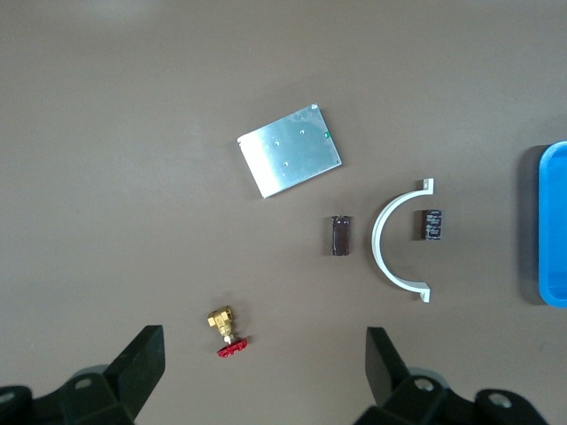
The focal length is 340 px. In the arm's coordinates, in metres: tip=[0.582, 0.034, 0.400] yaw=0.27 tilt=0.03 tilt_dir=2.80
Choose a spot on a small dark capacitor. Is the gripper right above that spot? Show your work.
Small dark capacitor: pixel (431, 224)
Where the gripper would land: (285, 235)
Gap right in the picture: about 0.230 m
Gap up in the picture: about 0.017 m
Picture right, in the arm's axes = (cos(yaw), sin(yaw)) = (cos(0.27), sin(0.27)) = (0.964, 0.267)
Picture up, in the arm's axes = (-sin(yaw), cos(yaw)) = (-0.267, 0.964)
Move = gap right * picture right + gap up * picture up = 0.230 * (0.964, 0.267) + 0.017 * (-0.267, 0.964) = (0.217, 0.078) m
Goal = tip + move = (0.582, 0.034) + (0.217, 0.078) = (0.799, 0.112) m
Distance to move = sqrt(0.217^2 + 0.078^2) = 0.231 m
Lined up (within 0.02 m)? 0.231 >= 0.02, so no
